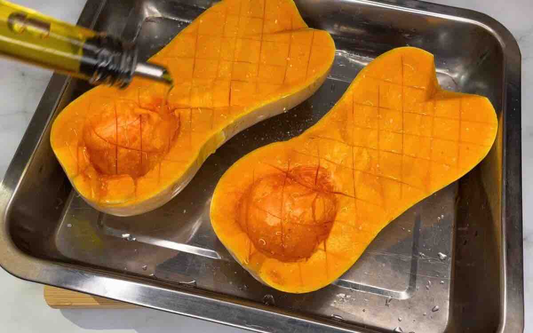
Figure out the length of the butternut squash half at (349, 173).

About 8.7 in.

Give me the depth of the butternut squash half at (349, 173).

Roughly 20.9 in from the viewpoint.

